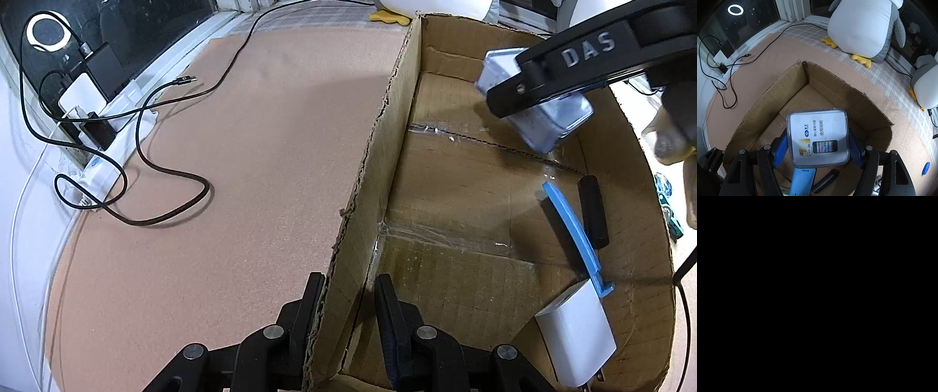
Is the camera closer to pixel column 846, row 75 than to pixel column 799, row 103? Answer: no
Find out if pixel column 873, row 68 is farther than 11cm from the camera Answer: yes
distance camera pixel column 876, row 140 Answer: approximately 11.0cm
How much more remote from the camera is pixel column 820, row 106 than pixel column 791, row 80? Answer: approximately 2.5cm
